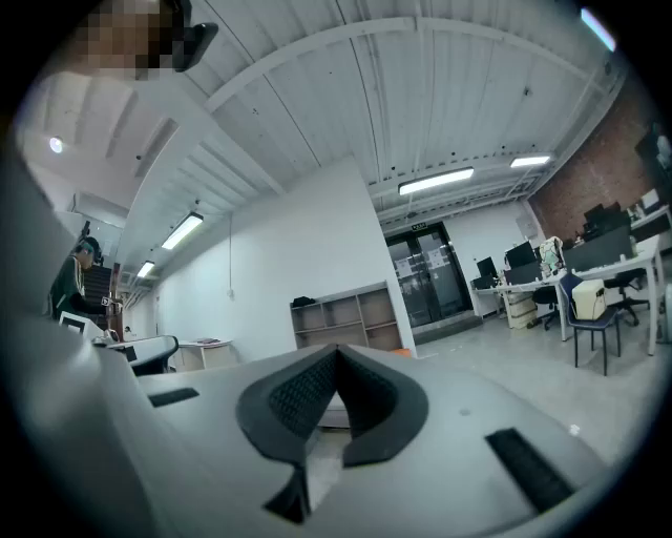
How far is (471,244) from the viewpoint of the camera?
10.821ft

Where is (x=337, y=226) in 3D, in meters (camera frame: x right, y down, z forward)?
(-0.008, -0.378, 1.555)

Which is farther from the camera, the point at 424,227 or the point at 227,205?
the point at 424,227

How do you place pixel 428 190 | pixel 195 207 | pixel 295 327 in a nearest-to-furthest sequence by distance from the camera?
pixel 295 327 < pixel 195 207 < pixel 428 190

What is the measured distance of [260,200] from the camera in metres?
2.00

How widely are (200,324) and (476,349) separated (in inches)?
173.90

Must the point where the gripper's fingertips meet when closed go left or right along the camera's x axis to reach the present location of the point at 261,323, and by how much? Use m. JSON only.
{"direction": "left", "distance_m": 0.839}

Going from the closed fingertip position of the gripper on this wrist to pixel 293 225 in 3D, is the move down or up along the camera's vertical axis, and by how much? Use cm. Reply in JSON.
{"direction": "up", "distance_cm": 49.1}

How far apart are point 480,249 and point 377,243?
3.71 meters

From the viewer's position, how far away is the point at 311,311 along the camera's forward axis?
57.26 inches

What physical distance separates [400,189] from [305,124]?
1.39 metres

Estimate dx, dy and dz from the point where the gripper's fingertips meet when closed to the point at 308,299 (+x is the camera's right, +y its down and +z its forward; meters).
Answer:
(-0.267, 0.272, 1.288)

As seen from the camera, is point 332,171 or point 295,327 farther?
point 332,171

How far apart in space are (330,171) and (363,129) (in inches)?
24.61

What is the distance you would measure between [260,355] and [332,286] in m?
1.15

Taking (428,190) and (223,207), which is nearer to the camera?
(223,207)

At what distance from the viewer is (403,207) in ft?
9.30

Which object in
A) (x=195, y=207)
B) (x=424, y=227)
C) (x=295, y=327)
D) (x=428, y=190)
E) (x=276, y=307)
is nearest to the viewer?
(x=295, y=327)

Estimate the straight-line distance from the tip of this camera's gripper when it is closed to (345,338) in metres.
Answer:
1.36

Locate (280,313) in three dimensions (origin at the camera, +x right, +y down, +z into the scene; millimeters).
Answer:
(-595, 513, 1538)

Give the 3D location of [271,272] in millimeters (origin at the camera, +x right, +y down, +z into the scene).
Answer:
(-746, 96, 1677)

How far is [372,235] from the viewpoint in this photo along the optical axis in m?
1.43

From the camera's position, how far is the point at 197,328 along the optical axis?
1.92m

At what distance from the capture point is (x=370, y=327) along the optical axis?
46.03 inches

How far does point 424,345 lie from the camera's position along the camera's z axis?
2.95 meters

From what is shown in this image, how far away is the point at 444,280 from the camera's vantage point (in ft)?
11.45

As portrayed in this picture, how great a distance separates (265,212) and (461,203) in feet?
14.21
